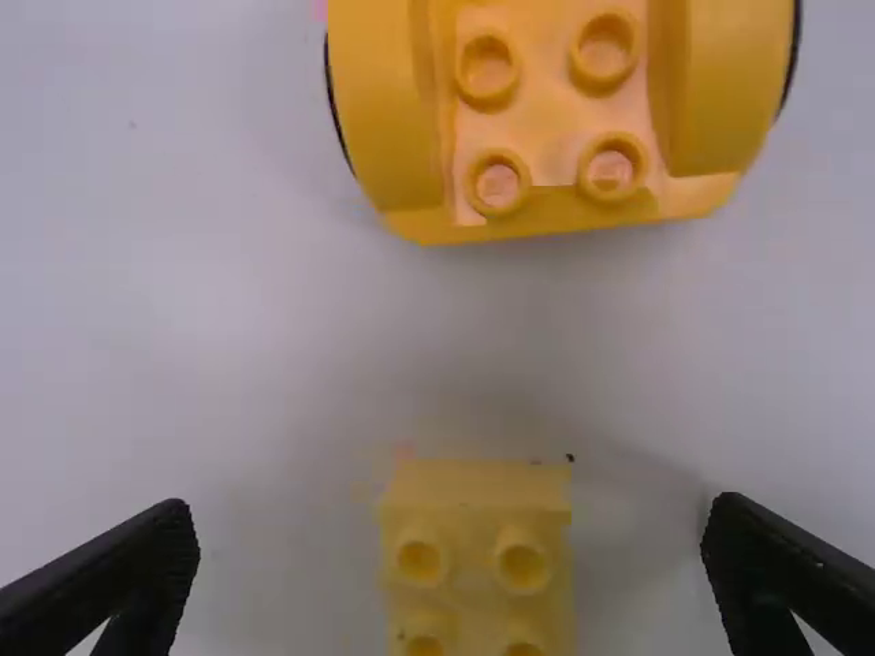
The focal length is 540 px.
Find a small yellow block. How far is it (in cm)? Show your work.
Location: (472, 540)
Endpoints: (383, 556), (572, 556)
Span in the image = 572 - 383 = 189 px
Physical span ≈ 3.1 cm
Distance from the camera = focal length × physical span / span in the image = 540 × 3.1 / 189 = 8.9 cm
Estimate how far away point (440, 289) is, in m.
0.102
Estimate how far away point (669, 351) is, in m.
0.097
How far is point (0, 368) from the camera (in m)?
0.122
